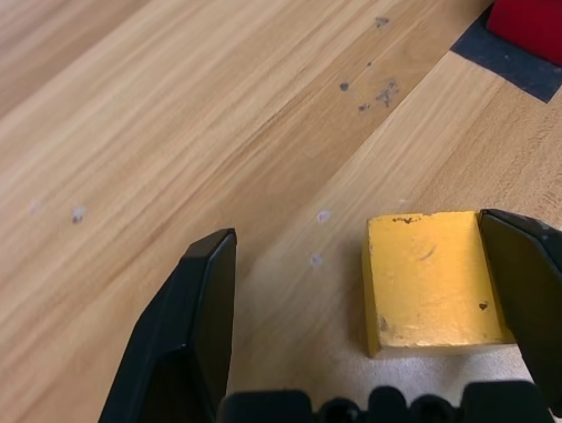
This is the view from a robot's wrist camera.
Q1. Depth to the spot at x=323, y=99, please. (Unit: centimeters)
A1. About 19.0cm from the camera.

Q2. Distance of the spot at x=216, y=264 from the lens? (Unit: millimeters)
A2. 102mm or so.

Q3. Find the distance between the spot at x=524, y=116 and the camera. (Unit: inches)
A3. 6.9in from the camera.

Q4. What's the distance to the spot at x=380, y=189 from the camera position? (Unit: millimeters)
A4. Estimated at 170mm.

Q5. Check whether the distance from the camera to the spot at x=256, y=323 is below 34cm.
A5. Yes.

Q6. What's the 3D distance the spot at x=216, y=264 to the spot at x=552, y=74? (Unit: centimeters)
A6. They're about 17.0cm apart.

